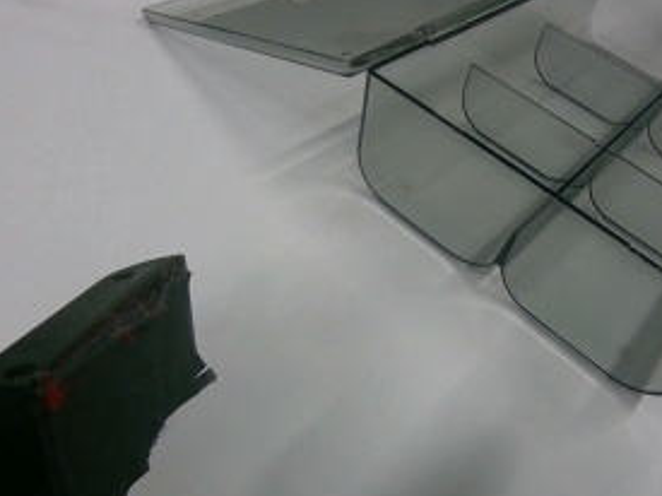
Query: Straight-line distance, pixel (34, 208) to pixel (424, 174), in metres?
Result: 0.117 m
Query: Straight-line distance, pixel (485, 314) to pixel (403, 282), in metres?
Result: 0.027 m
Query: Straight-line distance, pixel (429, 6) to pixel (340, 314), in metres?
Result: 0.198 m
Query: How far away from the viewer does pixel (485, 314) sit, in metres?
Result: 0.154 m
